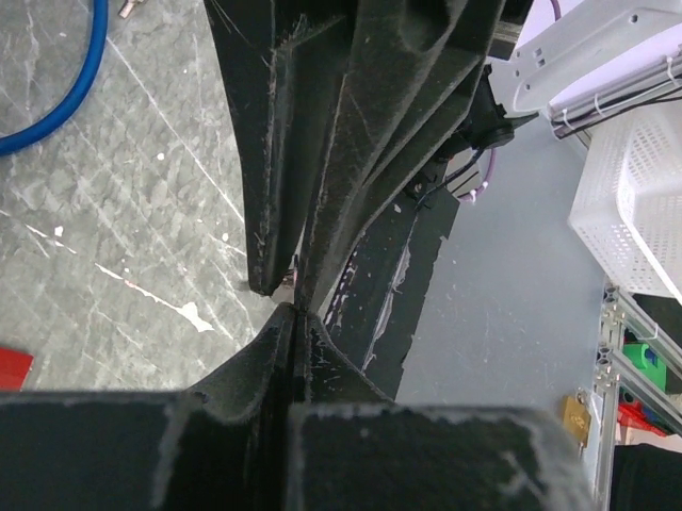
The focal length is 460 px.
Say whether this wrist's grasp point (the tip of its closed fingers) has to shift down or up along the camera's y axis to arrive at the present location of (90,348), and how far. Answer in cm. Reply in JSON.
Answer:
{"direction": "down", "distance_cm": 5.6}

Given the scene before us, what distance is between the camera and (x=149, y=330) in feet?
1.265

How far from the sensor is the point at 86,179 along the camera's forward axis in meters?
0.380

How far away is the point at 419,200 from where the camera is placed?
60.1 cm

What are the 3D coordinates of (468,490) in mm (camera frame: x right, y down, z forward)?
(8, 16, 31)

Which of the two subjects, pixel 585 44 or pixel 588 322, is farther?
pixel 588 322

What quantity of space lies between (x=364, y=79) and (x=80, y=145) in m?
0.378

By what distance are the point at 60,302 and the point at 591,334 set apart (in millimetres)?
787

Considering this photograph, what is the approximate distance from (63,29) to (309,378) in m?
0.449

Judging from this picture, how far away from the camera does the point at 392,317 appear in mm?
539

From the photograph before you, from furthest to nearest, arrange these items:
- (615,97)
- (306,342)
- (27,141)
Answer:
1. (615,97)
2. (27,141)
3. (306,342)

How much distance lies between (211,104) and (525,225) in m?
0.519

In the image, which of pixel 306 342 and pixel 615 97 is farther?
pixel 615 97

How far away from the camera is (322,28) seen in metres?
0.102

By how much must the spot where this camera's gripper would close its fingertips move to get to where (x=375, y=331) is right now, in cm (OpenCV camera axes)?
(5.2, 6.7, 37.2)

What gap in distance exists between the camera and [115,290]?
0.376 meters

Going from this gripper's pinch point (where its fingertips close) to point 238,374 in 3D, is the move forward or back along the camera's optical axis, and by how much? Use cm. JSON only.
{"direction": "back", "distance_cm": 6.1}

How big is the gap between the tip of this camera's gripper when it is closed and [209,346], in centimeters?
29.3

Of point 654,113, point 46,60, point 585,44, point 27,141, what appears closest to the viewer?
point 27,141

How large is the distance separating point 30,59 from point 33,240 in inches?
6.17

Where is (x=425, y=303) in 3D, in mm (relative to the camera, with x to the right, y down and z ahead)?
(105, 60, 578)

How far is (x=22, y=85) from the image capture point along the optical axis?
36.5 centimetres

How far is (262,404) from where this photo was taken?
2.75 inches

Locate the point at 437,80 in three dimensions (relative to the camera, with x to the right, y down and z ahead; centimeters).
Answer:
(2.3, -4.3, 11.3)

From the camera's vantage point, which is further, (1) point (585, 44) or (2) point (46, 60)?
(1) point (585, 44)

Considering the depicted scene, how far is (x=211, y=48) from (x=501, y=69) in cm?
30.8

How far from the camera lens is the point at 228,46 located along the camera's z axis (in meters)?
0.092
